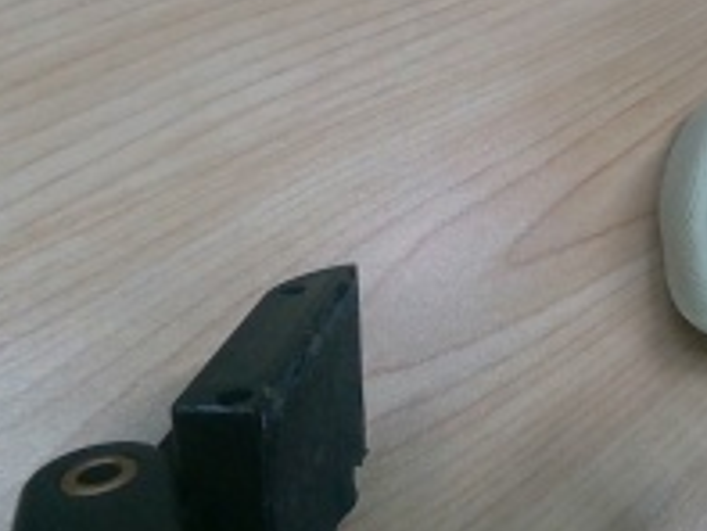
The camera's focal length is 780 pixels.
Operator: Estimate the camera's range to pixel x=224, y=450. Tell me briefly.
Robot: The z-distance from the camera to pixel x=224, y=450 is 0.069m.
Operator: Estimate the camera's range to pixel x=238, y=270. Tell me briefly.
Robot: The z-distance from the camera to pixel x=238, y=270 is 0.129m.
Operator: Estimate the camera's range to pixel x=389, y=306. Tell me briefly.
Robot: The z-distance from the camera to pixel x=389, y=306 is 0.128m.
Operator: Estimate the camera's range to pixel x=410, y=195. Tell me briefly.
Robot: The z-distance from the camera to pixel x=410, y=195 is 0.142m.
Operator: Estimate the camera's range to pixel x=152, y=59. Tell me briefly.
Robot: The z-distance from the camera to pixel x=152, y=59 is 0.154m.
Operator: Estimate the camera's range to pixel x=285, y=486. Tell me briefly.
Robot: The z-distance from the camera to pixel x=285, y=486 is 0.071m.
